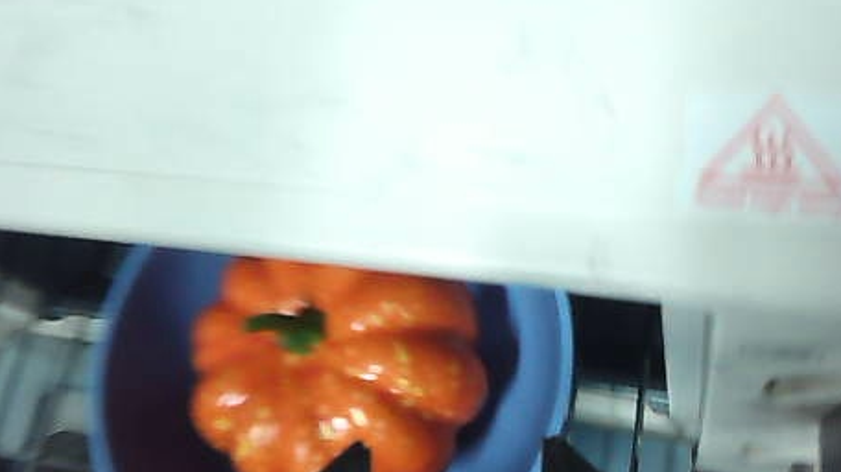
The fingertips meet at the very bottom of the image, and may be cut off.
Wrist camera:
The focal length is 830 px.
Which way should I jog the tool to line it up with the pumpkin at column 336, row 371, left or right? Answer in a sentence.
To center on the pumpkin at column 336, row 371, the arm must translate left.
Which direction and how far sideways to align the fingertips with the short green stem at column 292, row 329? Roughly is fine. Answer in a sentence.
The TCP must translate sideways to align with the short green stem at column 292, row 329, by 4 centimetres to the left.
What's the approach-axis offset to the pumpkin at column 336, row 371 from the fingertips? Roughly is fine. Answer in a sentence.
Only counting the approach direction, the pumpkin at column 336, row 371 is forward of the fingertip plane by 8 centimetres.
Along the line the hand is pointing, how far ahead of the fingertips does the short green stem at column 292, row 329 lie? Roughly is fine. Answer in a sentence.
The fingertips would come level with the short green stem at column 292, row 329 after a forward move of 9 centimetres.
